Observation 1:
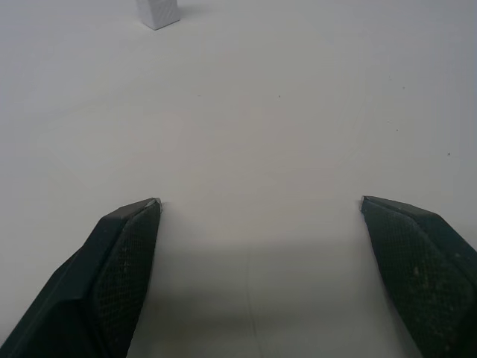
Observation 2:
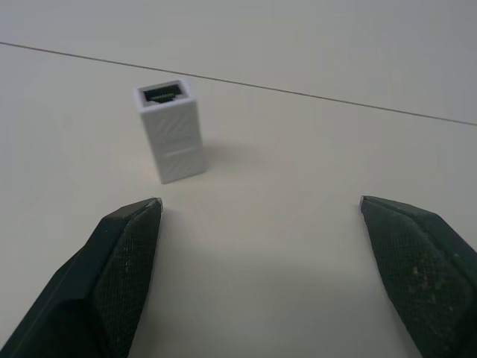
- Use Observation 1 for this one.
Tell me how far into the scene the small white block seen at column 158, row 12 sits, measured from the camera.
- 6.9 in
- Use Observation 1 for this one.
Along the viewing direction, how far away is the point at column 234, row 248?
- 3.7 in
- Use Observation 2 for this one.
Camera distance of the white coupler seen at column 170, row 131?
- 3.7 in
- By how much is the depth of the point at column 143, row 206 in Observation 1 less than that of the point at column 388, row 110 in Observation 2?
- 2.3 in
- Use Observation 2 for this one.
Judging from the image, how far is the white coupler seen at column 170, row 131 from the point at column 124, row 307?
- 2.1 in
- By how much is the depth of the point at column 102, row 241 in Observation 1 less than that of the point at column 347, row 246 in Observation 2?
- 1.2 in
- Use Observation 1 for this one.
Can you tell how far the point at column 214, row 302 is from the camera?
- 3.4 in
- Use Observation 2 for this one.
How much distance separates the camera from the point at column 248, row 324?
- 3.2 in
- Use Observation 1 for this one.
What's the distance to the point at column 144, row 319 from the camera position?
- 3.3 in
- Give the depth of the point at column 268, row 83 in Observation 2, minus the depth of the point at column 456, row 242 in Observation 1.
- 3.4 in
